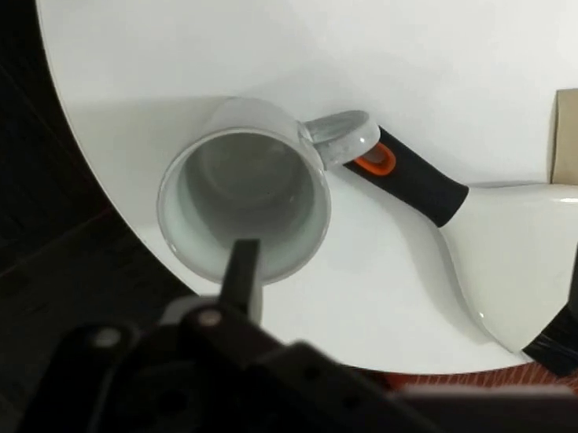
Between pixel [8, 252] and pixel [139, 375], the one lying at greater depth is pixel [8, 252].
Between pixel [17, 81] and pixel [423, 230], the distance is 91 centimetres.
The distance from the camera to pixel [433, 102] is 42 centimetres.
The camera is separated from pixel [423, 230] by 45 centimetres.
